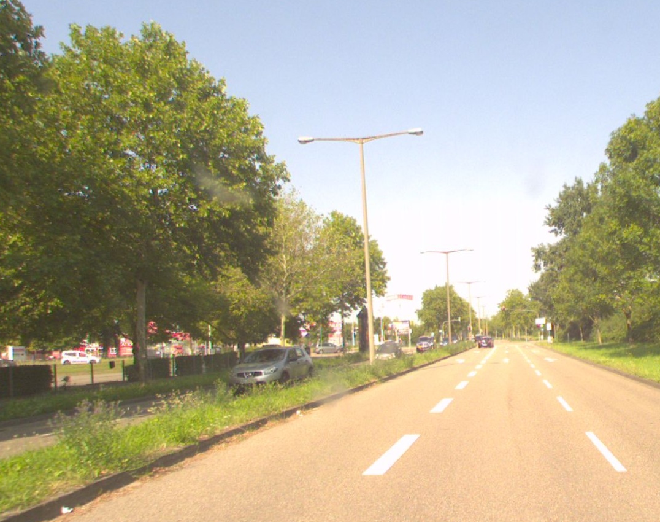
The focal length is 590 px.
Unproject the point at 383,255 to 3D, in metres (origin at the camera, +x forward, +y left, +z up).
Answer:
(54.33, -5.07, 0.55)

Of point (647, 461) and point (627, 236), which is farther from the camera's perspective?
point (627, 236)

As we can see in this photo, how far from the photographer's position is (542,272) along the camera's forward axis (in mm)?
75113

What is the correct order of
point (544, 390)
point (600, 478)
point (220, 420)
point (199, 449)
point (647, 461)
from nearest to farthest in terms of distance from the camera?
point (600, 478) < point (647, 461) < point (199, 449) < point (220, 420) < point (544, 390)

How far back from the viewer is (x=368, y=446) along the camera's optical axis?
8.74m

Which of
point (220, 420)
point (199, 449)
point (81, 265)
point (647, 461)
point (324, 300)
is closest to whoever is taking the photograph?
point (647, 461)

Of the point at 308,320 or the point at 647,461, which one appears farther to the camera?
the point at 308,320

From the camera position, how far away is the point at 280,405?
12901mm

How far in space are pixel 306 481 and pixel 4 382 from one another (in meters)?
27.4

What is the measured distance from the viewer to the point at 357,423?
11.4 m

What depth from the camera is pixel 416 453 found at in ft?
26.4

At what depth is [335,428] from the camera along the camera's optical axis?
10.8 meters

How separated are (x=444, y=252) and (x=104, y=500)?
176ft

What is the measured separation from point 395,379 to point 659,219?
14235 mm

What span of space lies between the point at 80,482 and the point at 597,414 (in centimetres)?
889

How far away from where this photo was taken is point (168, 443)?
888 centimetres

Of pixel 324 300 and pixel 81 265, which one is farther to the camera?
pixel 324 300

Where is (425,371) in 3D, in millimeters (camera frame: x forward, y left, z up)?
(28027, -4599, -5173)

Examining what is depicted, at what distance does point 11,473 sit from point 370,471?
368 centimetres

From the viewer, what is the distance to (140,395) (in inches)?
892

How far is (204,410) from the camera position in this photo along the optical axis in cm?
1167

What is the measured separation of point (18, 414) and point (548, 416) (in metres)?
14.2

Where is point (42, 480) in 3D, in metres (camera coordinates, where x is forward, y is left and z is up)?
(6.60, 2.72, -2.17)
